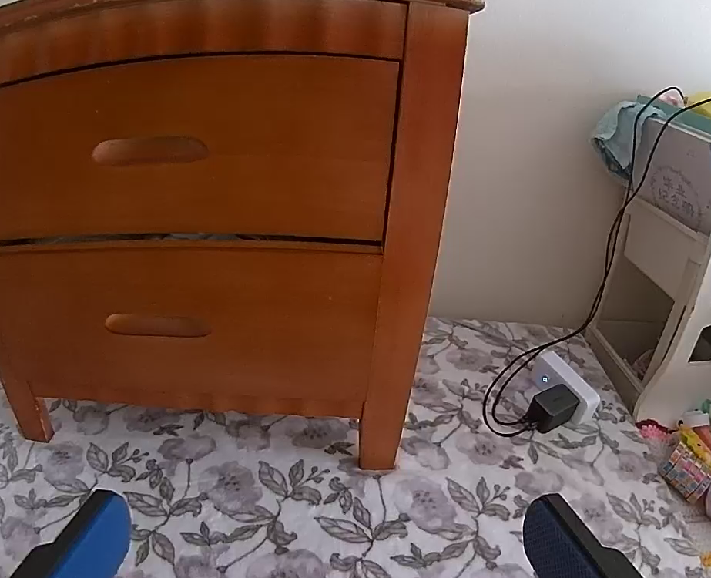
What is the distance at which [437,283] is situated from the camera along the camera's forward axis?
840 mm

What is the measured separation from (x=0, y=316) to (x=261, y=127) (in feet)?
1.11

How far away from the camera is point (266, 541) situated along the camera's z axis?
0.42 metres

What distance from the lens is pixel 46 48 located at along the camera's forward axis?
298 mm

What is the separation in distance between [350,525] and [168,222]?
0.35 metres

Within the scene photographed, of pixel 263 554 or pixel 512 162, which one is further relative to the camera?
pixel 512 162

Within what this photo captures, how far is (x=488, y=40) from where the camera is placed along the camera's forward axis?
0.66 meters

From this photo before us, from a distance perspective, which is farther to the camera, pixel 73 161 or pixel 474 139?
pixel 474 139

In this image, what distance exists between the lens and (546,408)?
1.920ft

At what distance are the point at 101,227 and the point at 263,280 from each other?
0.16 m

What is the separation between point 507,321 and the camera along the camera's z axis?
876 millimetres

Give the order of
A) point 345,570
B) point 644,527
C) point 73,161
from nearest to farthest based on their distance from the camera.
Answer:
point 73,161, point 345,570, point 644,527

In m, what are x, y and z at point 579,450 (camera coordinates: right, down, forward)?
(0.308, 0.207, 0.570)

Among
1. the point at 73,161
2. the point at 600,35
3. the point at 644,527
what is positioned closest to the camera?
the point at 73,161

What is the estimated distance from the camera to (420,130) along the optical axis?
35.7 cm

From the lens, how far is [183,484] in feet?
1.54

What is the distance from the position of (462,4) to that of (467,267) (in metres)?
0.57

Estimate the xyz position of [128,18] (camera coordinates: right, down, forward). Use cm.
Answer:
(-16.9, -21.8, 29.9)

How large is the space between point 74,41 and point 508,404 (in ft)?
2.19

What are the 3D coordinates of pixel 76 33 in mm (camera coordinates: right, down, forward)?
(-216, -217, 297)

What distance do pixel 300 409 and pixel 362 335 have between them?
11.2cm

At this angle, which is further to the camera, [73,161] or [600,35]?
[600,35]

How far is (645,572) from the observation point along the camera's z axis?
39.5cm
